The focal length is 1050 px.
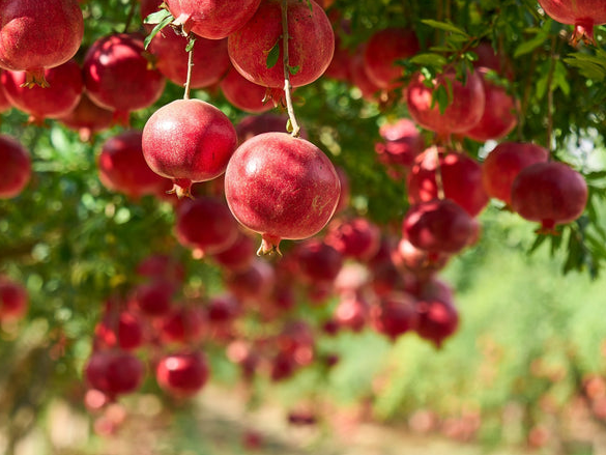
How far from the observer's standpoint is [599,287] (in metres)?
15.9

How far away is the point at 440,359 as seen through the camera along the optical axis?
19.2 metres

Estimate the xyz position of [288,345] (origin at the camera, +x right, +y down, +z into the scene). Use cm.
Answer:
(-11, 84, 759)

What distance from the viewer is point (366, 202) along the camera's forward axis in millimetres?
4369

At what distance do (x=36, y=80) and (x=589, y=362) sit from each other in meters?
14.7

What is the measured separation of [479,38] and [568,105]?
64 centimetres

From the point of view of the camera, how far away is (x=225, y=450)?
21.4 metres

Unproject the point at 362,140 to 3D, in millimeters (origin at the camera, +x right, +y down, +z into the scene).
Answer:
(207, -308, 3708)

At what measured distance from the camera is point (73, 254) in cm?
430

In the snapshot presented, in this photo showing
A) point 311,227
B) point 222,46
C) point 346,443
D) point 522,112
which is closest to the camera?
point 311,227

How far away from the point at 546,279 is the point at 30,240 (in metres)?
13.3

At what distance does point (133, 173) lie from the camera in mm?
2524

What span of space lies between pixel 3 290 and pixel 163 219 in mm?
1354

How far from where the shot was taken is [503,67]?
93.3 inches

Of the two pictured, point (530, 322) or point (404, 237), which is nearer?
point (404, 237)

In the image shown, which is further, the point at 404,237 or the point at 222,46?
the point at 404,237

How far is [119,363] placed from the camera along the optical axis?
4286 millimetres

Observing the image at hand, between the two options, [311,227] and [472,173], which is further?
[472,173]

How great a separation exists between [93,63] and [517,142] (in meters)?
0.99

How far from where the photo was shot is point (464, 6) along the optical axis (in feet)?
7.60

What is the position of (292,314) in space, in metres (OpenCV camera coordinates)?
(-0.09, 0.76, 9.28)

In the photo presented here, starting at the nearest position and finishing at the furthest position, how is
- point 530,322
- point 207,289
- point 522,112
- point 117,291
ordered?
point 522,112 < point 117,291 < point 207,289 < point 530,322

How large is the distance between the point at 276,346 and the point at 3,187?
5972mm
